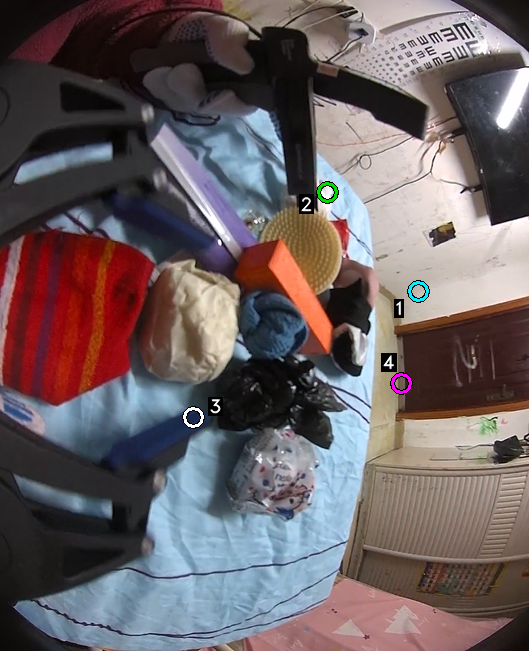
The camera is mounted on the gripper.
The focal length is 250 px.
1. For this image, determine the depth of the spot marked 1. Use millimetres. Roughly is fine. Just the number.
2114
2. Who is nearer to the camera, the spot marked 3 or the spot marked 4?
spot marked 3
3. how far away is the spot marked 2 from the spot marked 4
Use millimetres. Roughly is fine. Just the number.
2337
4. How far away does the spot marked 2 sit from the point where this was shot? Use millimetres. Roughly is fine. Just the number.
224
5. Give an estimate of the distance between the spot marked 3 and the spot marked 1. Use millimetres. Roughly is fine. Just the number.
2516
